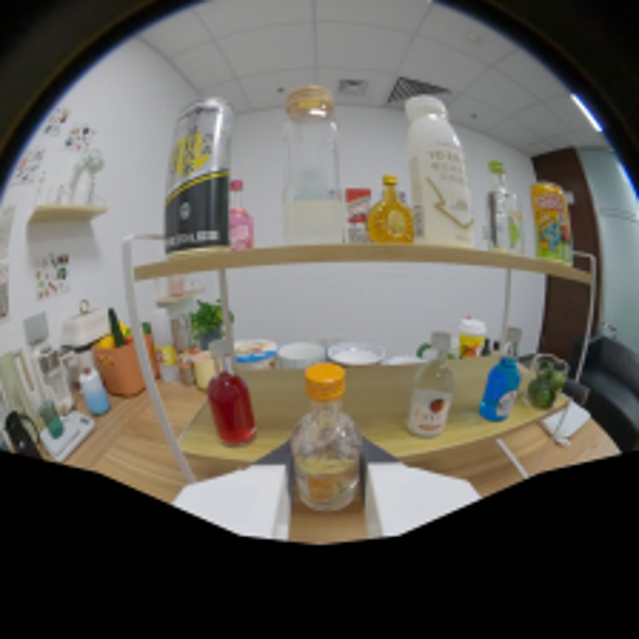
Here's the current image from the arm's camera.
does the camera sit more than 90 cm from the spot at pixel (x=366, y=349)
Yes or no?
no

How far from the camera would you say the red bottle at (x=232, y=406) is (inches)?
~8 in

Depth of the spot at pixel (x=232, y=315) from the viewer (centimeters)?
~140 cm

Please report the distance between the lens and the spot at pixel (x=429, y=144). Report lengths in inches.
~6 in

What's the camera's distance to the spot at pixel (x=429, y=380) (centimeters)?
~19 cm

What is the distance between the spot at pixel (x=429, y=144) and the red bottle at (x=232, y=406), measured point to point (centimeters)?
~27 cm

